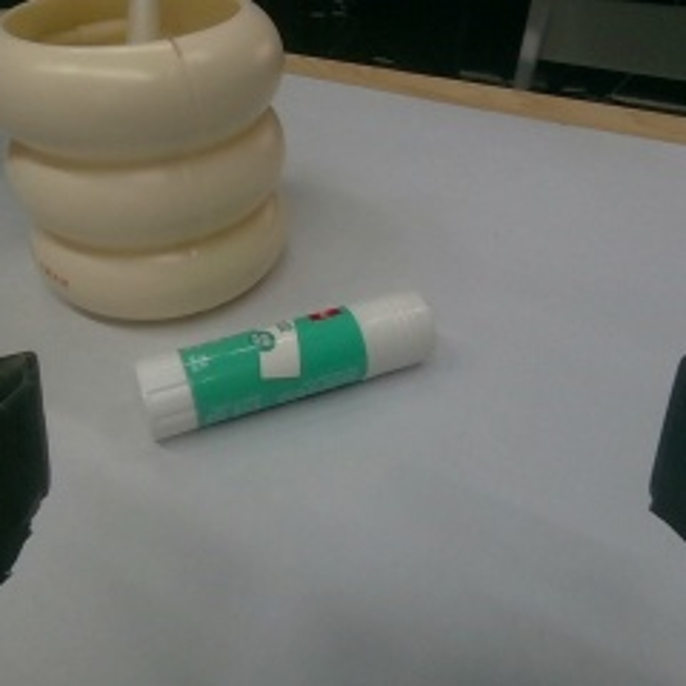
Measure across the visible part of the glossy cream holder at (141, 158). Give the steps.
True span ≈ 9.2 cm
Opposite edges: (7, 161), (281, 161)
Span in the image = 281 - 7 = 274 px
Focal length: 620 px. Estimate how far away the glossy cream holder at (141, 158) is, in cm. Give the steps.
Distance = focal length * true span / span in the image = 620 * 9.2 / 274 = 20.8 cm
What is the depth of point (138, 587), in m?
0.160
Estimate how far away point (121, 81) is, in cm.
17.4
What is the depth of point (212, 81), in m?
0.181
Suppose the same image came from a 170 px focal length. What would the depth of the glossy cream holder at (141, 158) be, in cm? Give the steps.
Distance = focal length * true span / span in the image = 170 * 9.2 / 274 = 5.7 cm
